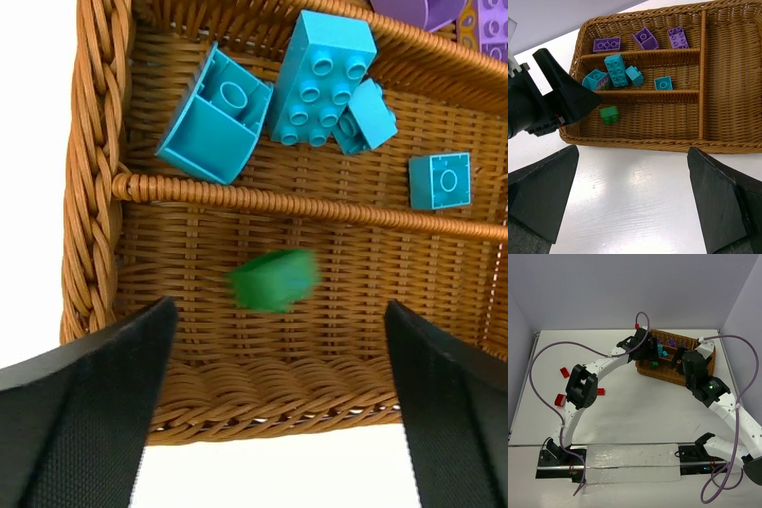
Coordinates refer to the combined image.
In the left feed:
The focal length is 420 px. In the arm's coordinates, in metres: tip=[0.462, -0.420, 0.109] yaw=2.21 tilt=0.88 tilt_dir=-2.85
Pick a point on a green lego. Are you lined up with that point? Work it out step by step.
Green lego: at (273, 280)
Going straight down, the gripper lands at: (234, 282)
Gap right in the image ~ 0.014 m
Gap up in the image ~ 0.003 m
Image right, in the arm's axes = (cos(yaw), sin(yaw)) = (cos(2.21), sin(2.21)) = (-0.597, 0.803)
Image up, in the arm's axes = (-sin(yaw), cos(yaw)) = (-0.803, -0.597)
Move = gap right * image right + gap up * image up = 0.014 * (-0.597, 0.803) + 0.003 * (-0.803, -0.597) = (-0.011, 0.009) m
New position = tip + move = (0.462, -0.420) + (-0.011, 0.009) = (0.451, -0.411) m
Distance to move = sqrt((-0.011)**2 + 0.009**2) = 0.014 m
Lined up (within 0.02 m)? 0.014 < 0.02, so yes
